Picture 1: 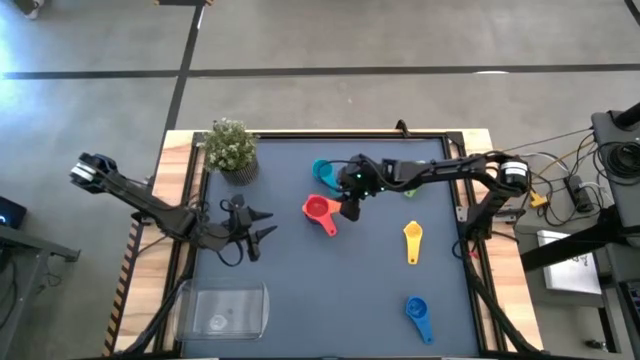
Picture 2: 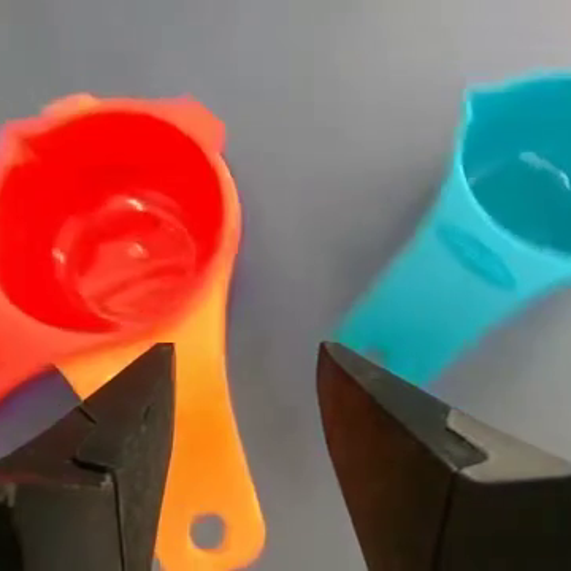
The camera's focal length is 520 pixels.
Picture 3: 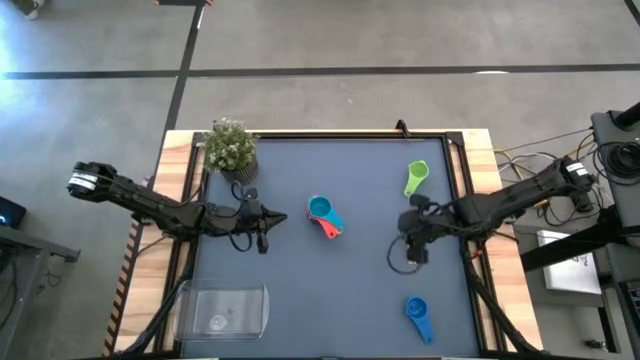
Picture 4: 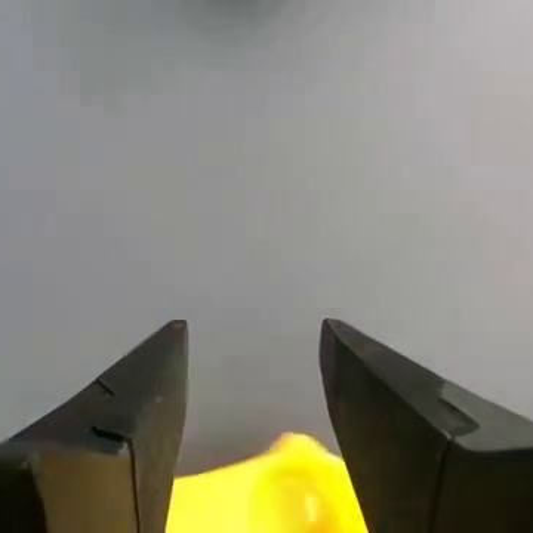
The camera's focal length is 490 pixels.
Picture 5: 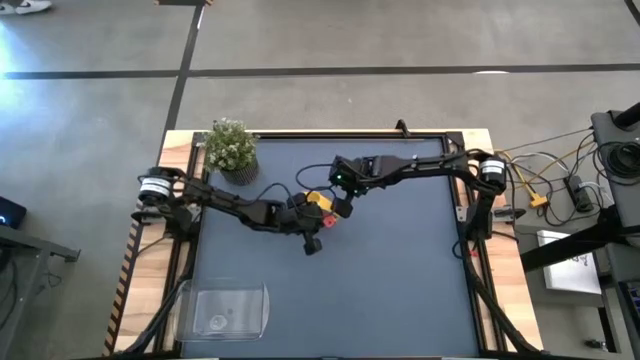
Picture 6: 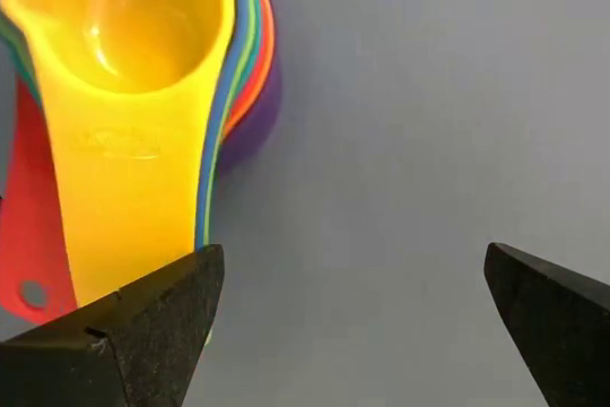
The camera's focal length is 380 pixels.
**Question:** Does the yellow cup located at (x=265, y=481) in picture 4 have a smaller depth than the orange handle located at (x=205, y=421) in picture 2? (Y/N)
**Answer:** N

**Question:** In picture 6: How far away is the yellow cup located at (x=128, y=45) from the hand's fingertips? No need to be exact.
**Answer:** 9 centimetres

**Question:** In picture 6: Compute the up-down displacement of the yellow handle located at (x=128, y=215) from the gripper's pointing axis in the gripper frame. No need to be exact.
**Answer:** up by 2 centimetres

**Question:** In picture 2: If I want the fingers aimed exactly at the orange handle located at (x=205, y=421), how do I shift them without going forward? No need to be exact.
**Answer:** left by 1 centimetre, down by 2 centimetres

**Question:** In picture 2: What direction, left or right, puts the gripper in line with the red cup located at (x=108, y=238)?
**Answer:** left

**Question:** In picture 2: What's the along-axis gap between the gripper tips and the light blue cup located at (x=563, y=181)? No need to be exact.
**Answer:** 9 centimetres

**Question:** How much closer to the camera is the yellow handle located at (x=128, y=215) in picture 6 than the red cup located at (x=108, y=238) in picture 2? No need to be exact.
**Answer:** 8 centimetres

